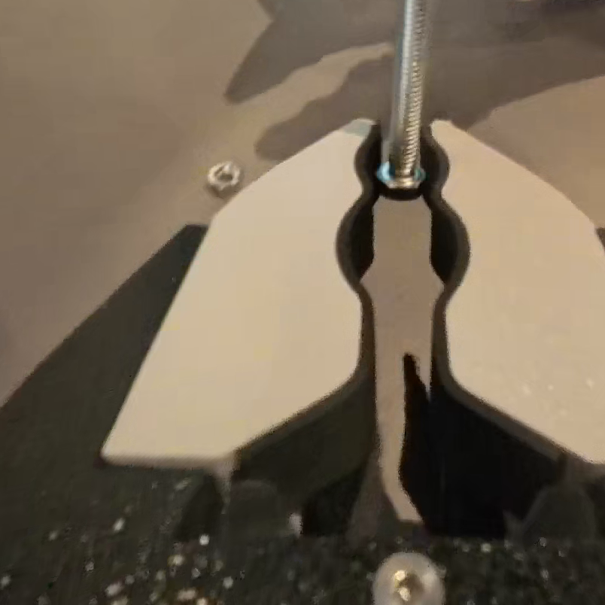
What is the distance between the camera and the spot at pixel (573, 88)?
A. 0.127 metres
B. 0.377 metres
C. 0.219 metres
C
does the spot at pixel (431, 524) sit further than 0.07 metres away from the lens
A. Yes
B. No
A
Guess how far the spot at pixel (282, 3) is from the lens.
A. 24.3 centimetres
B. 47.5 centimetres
A
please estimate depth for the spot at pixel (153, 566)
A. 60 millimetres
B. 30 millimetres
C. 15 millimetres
A
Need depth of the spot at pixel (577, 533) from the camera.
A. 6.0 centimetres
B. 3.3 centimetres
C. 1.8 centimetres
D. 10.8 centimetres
A
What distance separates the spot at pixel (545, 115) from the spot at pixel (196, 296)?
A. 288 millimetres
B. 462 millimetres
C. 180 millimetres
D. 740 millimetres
C
